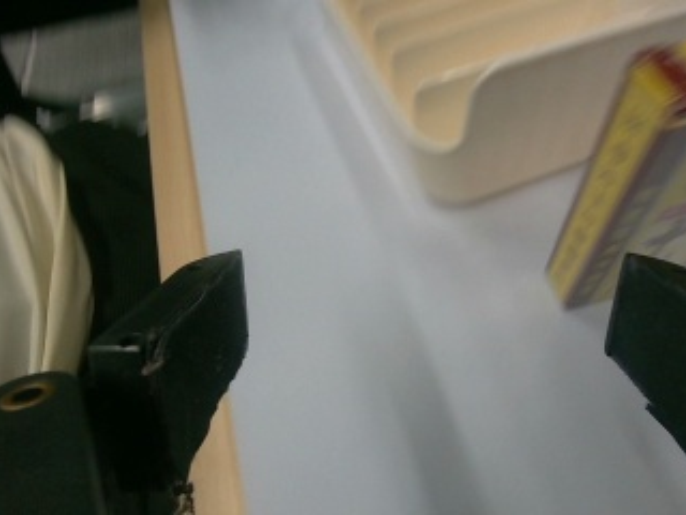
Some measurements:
Question: Give the depth of pixel [179, 297] relative to the camera.
Answer: 7.7 centimetres

Question: What's the distance between pixel [9, 164] and pixel [213, 488]?
Answer: 26.1 centimetres

Question: In this picture, how far from the camera is pixel [241, 473]?
Answer: 20.0 centimetres

Question: Is pixel [213, 488] farther from the camera than pixel [309, 71]?
Answer: no

Question: How far from the camera would you say pixel [144, 258] is?
Answer: 32.5 centimetres

Question: Find the distance between pixel [616, 380] and the camera.
Answer: 18.9 centimetres

Question: Depth estimate for pixel [9, 164], please.
Answer: 32.5 centimetres

